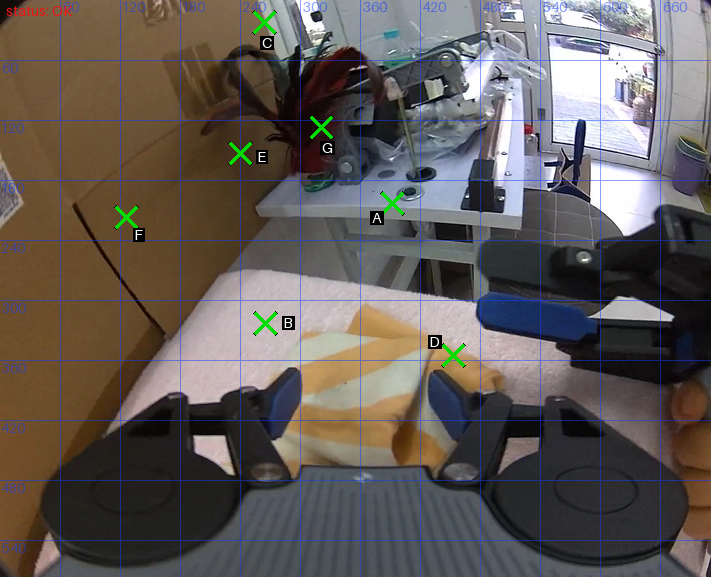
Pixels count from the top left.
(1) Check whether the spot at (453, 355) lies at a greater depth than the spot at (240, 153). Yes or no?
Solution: No
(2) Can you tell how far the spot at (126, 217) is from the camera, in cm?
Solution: 21.5
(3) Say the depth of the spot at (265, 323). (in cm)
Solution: 24.4
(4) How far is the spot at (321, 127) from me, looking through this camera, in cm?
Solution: 30.3
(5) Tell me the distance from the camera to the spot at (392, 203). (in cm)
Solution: 30.5
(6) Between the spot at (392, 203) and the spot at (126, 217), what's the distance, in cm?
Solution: 24.0
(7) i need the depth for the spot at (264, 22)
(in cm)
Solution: 30.3
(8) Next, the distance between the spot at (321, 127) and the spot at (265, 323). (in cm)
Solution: 20.3
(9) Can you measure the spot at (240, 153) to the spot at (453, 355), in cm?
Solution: 30.7
